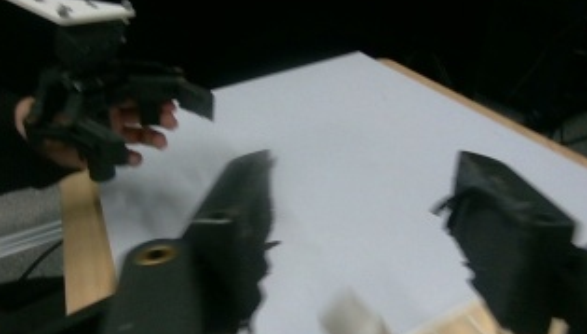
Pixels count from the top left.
1. Length of the straight line joining point (164, 112) and point (556, 66)? Measure in cm.
158
2. Length of the straight line joining point (28, 116) and point (45, 254)? Measure in cm.
122
3. Length of the straight line joining point (578, 77) and point (28, 226)? Measure in cm.
219
4. Is point (578, 77) or is point (28, 116) the farther one from the camera?
point (578, 77)
5. Is it point (181, 301) or point (556, 66) that's closer to the camera?
point (181, 301)
